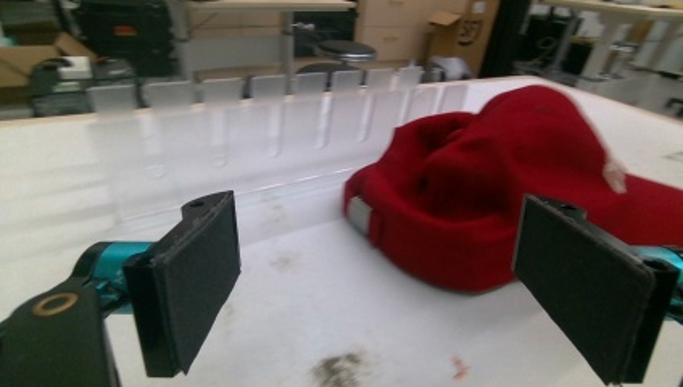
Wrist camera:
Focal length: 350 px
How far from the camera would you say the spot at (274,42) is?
That's 192.4cm.

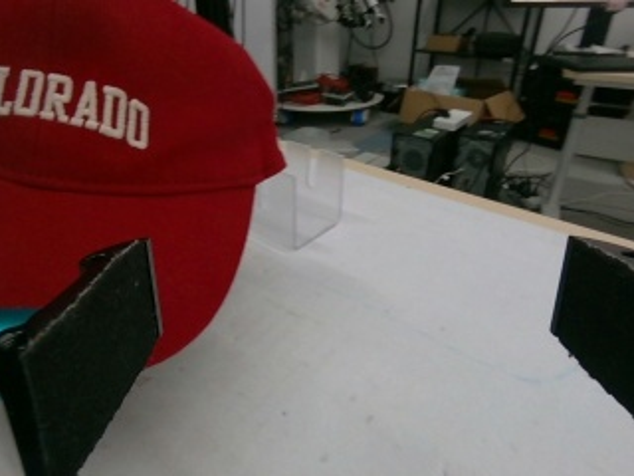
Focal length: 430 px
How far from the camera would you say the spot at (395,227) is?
That's 40.2cm.

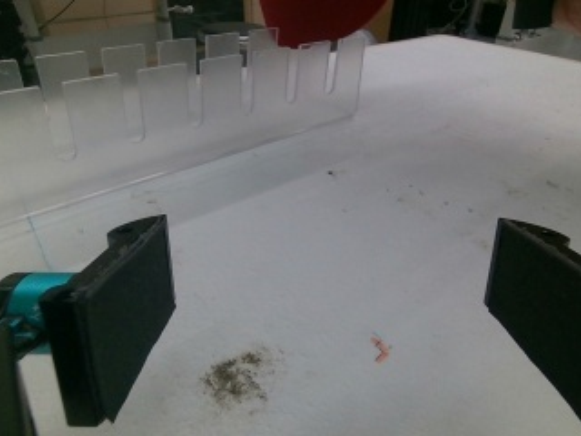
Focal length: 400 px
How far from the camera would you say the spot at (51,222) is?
That's 21.7cm.

